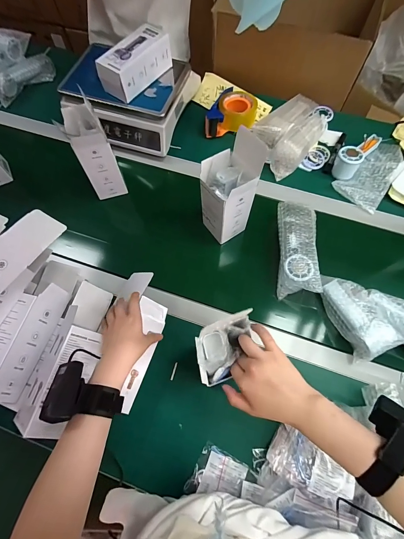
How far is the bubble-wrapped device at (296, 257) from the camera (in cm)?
59.2
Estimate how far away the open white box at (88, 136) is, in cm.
60.7
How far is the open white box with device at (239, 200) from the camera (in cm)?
55.6
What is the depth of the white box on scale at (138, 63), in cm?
64.5
